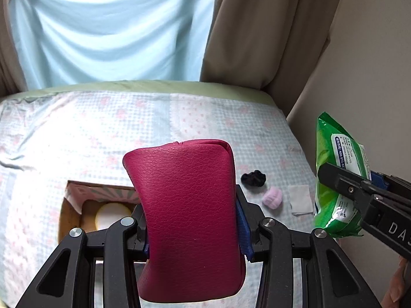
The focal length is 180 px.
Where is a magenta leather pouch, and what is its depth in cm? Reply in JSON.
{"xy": [190, 215], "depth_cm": 8.1}
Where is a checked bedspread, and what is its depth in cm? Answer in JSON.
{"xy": [82, 139], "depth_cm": 54.3}
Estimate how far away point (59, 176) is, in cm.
44.3
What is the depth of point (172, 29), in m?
0.81
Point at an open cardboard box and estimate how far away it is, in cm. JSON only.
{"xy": [79, 201], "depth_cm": 38.9}
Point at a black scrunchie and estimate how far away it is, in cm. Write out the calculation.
Location: (254, 178)
Edges: (240, 181), (266, 177)
Size in pixels = sqrt((266 - 240)^2 + (181 - 177)^2) = 26 px
Actual size: about 8.0 cm
Depth = focal length * actual size / size in pixels = 180 * 8.0 / 26 = 55.4 cm
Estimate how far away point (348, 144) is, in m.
0.11
